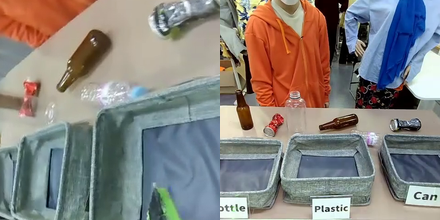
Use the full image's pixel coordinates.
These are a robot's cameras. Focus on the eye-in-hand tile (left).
The point at [31, 21] is how far from the dark can @ [189, 8]?
Answer:
It's about 65.8cm.
Checking: how far is the dark can @ [189, 8] from my camera right now?
Answer:
About 41.8cm.
Let me know the depth of the point at [171, 150].
Answer:
Maybe 45.1cm.
Next, the distance between the point at [166, 112] and the point at [212, 44].
Answer:
Roughly 12.9cm in a straight line.
Distance, the point at [171, 150] to the point at [212, 182]?
Answer:
Estimated: 8.9cm.
What's the distance to the point at [97, 93] from the camera position?
Answer:
It's roughly 56.6cm from the lens.
Who's farther from the camera here, the point at [166, 112] or the point at [31, 21]?
Answer:
The farther one is the point at [31, 21].
Is the point at [52, 188] nearer to the camera than the point at [212, 44], or the other way round?
Answer:
The point at [212, 44], I think.
